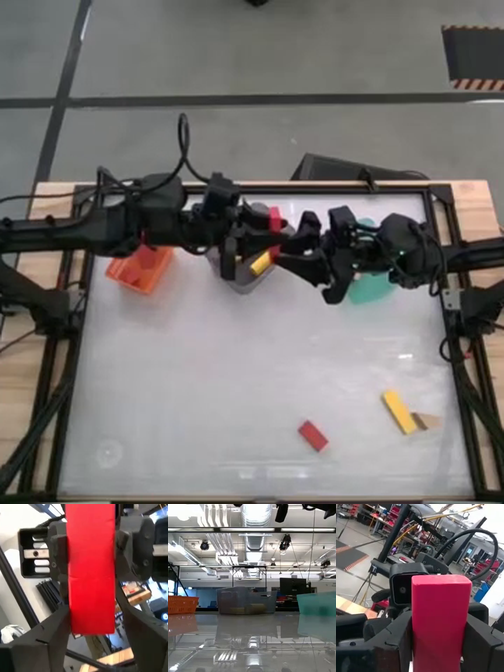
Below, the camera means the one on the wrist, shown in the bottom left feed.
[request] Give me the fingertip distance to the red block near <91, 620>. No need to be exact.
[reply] Approximately 1 cm.
